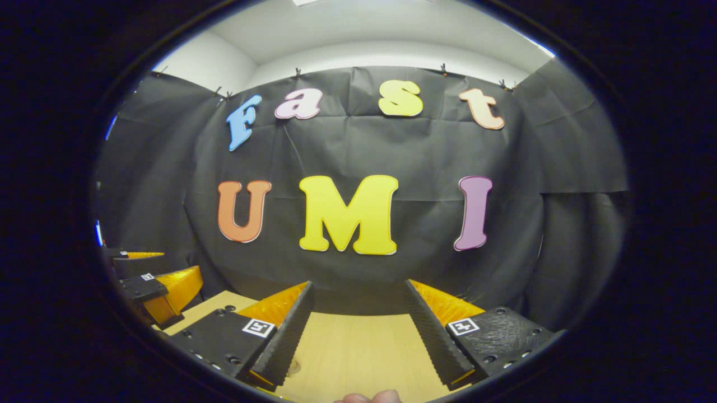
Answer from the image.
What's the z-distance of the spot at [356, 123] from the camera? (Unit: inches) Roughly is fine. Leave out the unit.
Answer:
26
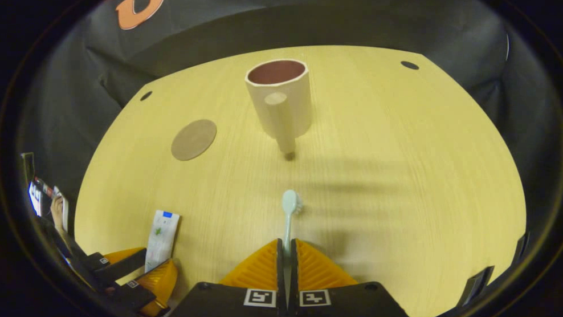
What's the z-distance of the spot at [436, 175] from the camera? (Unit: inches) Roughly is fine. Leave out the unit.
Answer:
7
